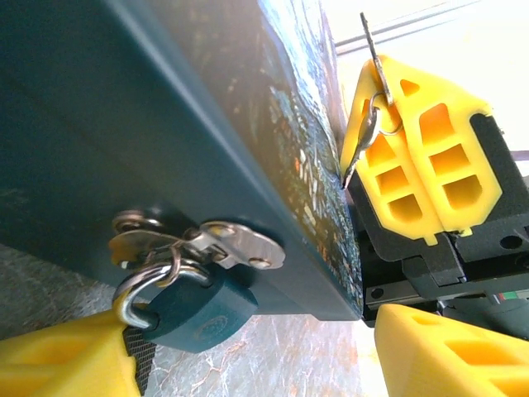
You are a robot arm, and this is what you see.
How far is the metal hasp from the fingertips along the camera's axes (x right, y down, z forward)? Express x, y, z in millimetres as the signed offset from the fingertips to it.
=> (-7, -26, -31)
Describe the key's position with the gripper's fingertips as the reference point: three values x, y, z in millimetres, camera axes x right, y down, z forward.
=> (33, -53, 16)
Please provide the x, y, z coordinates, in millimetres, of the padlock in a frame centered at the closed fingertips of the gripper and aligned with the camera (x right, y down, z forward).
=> (-16, -7, -15)
